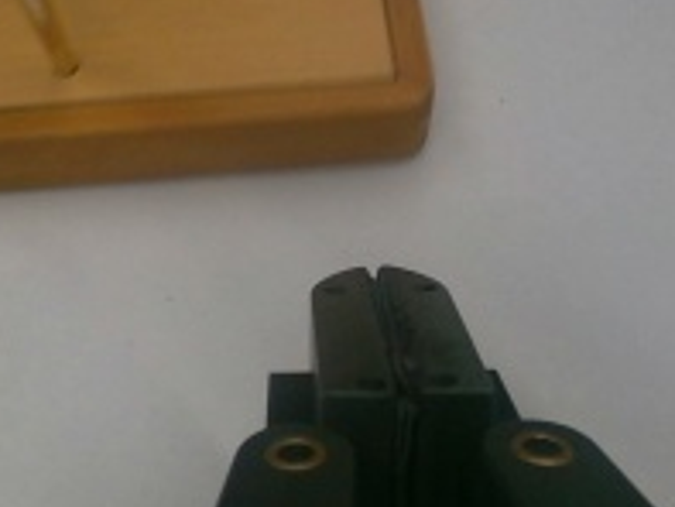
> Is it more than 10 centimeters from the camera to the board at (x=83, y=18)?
yes
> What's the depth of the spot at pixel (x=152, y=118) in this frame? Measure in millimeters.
172 millimeters
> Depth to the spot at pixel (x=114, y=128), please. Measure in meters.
0.171 meters
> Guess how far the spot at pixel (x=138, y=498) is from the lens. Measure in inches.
5.8 inches
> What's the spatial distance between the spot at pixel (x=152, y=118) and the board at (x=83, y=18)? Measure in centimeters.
3.9 centimeters
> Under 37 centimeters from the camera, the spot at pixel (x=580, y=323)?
yes
